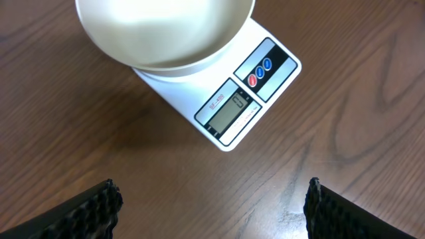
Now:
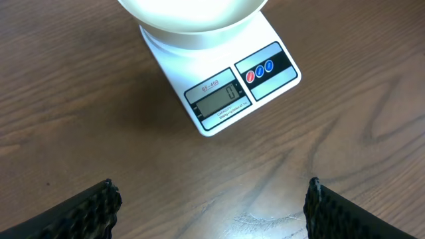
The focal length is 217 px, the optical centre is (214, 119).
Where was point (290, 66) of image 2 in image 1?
[287, 57]
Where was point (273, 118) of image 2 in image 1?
[286, 113]
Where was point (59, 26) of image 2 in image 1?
[50, 86]
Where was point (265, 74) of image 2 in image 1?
[266, 73]
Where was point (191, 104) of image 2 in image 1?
[204, 125]
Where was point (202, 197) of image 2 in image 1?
[241, 210]
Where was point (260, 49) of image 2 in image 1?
[254, 50]
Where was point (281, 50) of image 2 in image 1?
[274, 45]
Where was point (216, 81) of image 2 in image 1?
[221, 96]
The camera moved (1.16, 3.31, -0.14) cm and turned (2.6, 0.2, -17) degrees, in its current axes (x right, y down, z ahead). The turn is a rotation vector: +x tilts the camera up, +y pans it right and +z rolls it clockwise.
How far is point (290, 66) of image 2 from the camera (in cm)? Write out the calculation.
Same point in image 1: (287, 57)
Lens distortion: small
Corrected for the turn = (287, 57) rotated by (-2.6, -0.2, 17) degrees = (299, 91)
Parallax in y = 91 - 66 = 25 px
Pixels from centre = 91 - 119 = -28 px
Depth = (focal length × move down - pixels from centre × move ahead) / parallax = (217 × 3.31 - (-28) × (-0.14)) / 25 = (718.27 - 3.92) / 25 = 714.35 / 25 = 28.6 cm
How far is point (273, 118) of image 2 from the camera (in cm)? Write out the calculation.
Same point in image 1: (286, 113)
Lens distortion: small
Corrected for the turn = (286, 113) rotated by (-2.6, -0.2, 17) degrees = (282, 144)
Parallax in y = 144 - 118 = 26 px
Pixels from centre = 144 - 119 = 25 px
Depth = (focal length × move down - pixels from centre × move ahead) / parallax = (217 × 3.31 - 25 × (-0.14)) / 26 = (718.27 - (-3.5)) / 26 = 721.77 / 26 = 27.8 cm
